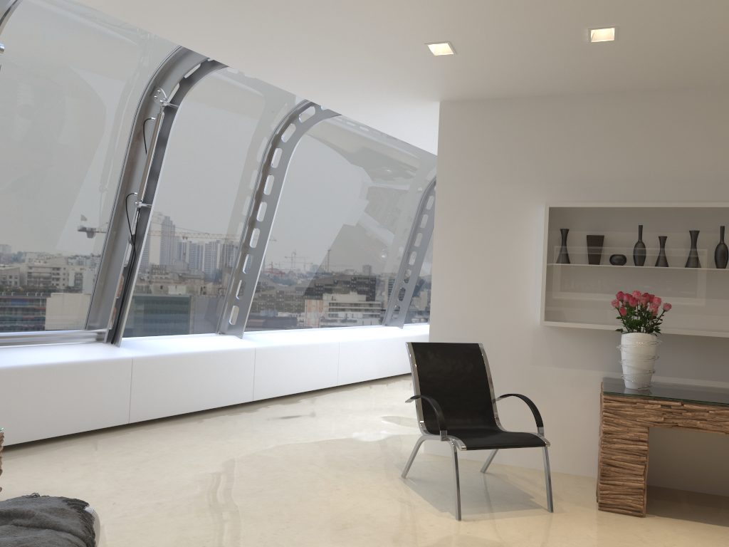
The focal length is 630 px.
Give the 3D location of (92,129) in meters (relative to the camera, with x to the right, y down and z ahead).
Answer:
(-2.21, -1.16, 5.12)

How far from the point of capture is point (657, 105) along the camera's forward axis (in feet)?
15.3

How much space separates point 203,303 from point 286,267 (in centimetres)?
124

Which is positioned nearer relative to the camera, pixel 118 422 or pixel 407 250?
pixel 118 422

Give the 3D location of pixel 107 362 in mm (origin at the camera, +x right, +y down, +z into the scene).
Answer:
(-2158, 749, 5294)

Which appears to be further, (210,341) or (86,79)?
(210,341)

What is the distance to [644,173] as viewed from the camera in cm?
467

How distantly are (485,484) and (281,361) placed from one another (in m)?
3.29

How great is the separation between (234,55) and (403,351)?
5893mm

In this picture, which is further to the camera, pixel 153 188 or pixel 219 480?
pixel 153 188

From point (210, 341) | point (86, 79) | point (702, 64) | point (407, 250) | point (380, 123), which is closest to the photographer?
point (702, 64)

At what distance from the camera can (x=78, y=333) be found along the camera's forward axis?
542cm

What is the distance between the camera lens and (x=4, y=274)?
4.92 metres

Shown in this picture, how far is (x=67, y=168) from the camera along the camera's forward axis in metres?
5.06

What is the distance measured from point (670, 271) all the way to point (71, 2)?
4.56m

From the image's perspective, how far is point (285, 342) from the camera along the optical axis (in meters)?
7.26

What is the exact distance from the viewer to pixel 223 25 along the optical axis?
12.7 feet

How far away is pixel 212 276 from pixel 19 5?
315 centimetres

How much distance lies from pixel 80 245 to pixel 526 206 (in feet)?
12.2

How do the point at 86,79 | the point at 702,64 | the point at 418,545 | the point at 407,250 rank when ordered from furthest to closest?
the point at 407,250 > the point at 86,79 > the point at 702,64 > the point at 418,545

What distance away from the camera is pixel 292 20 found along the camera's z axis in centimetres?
375

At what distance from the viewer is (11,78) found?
452 cm

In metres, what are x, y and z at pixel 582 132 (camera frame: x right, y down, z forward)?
(1.67, -1.08, 4.83)
